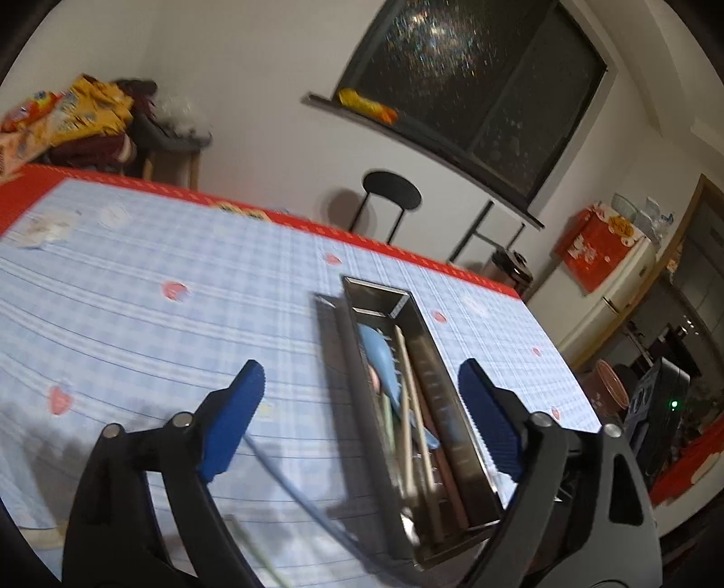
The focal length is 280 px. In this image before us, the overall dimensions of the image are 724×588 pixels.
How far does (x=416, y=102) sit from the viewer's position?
1053 mm

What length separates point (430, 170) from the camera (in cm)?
118.2

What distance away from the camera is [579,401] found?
41.3cm

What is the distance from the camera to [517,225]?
148.8cm

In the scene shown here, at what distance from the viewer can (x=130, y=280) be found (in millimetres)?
206

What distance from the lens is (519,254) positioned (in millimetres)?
1326

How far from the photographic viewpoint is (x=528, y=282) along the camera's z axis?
1238 mm

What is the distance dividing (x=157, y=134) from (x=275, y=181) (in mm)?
564

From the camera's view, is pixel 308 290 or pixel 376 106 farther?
pixel 376 106

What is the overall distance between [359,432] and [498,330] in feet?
1.21

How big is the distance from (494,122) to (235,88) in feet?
4.14

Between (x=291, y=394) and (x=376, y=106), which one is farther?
(x=376, y=106)

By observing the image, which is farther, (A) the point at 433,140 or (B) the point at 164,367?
(A) the point at 433,140

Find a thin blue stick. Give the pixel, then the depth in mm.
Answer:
[290, 484], 154 mm

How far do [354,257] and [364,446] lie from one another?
0.960 ft

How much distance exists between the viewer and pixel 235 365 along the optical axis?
0.685ft

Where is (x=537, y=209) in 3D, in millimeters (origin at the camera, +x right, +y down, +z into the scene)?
(1137, -523, 1499)

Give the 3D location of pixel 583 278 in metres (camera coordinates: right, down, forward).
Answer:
(1.427, -0.076, 1.385)
